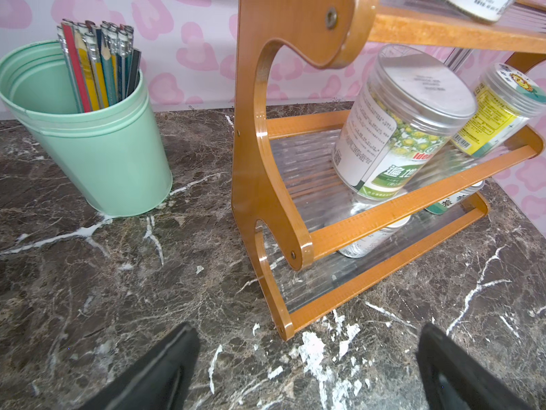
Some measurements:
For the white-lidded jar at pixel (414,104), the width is 76 millimetres.
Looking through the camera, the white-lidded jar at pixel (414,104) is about 155 millimetres away.
